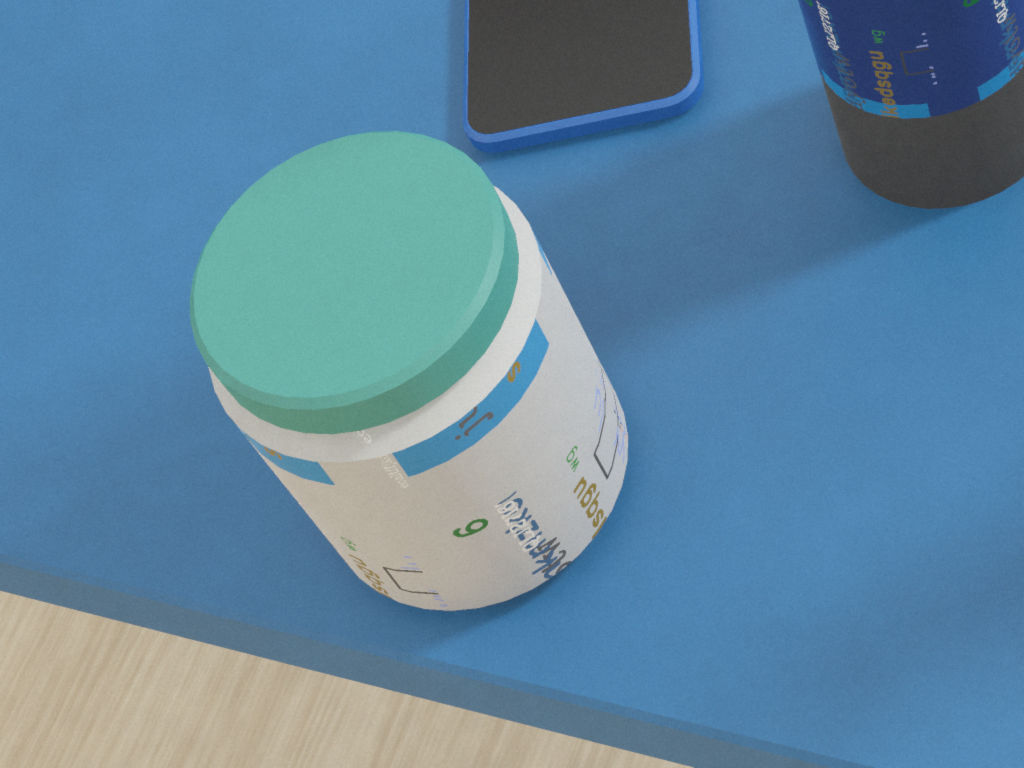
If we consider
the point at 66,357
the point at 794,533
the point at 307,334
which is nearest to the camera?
the point at 307,334

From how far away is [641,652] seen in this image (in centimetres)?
54.5

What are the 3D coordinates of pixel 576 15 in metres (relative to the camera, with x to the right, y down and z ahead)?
(0.020, -0.113, 0.658)

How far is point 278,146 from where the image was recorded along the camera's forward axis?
67.9 cm

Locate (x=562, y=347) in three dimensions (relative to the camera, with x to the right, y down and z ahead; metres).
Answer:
(0.012, -0.009, 0.522)

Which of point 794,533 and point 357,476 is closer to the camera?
point 357,476

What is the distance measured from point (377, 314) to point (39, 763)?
1245 mm

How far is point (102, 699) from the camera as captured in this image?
166.7 cm

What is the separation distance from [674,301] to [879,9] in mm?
111

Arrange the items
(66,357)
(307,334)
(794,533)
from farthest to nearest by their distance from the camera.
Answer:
(66,357)
(794,533)
(307,334)

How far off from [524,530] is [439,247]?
8.1cm

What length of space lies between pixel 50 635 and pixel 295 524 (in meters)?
1.17

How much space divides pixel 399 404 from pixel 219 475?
14.3 centimetres

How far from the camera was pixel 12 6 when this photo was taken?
75.6 cm

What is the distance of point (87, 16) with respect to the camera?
740mm

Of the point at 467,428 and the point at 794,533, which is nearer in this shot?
the point at 467,428

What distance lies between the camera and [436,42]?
68.2 cm

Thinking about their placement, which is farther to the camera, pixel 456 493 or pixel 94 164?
pixel 94 164

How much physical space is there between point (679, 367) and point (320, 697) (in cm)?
106.4

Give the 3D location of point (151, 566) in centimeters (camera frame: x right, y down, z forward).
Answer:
(-10.2, 5.1, 60.7)

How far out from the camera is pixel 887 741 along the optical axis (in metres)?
0.51

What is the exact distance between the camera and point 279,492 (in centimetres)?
60.7

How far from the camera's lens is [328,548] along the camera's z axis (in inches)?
23.29
